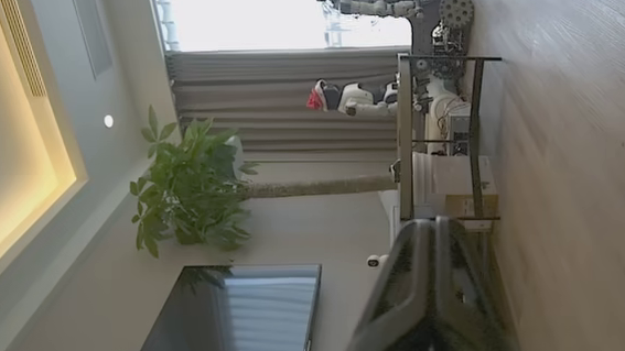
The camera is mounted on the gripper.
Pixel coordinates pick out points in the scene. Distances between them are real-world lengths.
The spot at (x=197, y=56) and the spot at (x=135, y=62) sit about forty-eight centimetres from each other.
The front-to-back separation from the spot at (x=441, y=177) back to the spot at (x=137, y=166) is two hundred three centimetres.
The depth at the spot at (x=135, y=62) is four hundred fifty-one centimetres.
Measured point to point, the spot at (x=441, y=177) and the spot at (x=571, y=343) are one hundred nineteen centimetres apart.
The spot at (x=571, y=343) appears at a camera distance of one hundred fifty-one centimetres.
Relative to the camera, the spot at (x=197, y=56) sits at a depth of four hundred forty-two centimetres.
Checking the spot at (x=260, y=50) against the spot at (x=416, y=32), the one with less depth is the spot at (x=416, y=32).
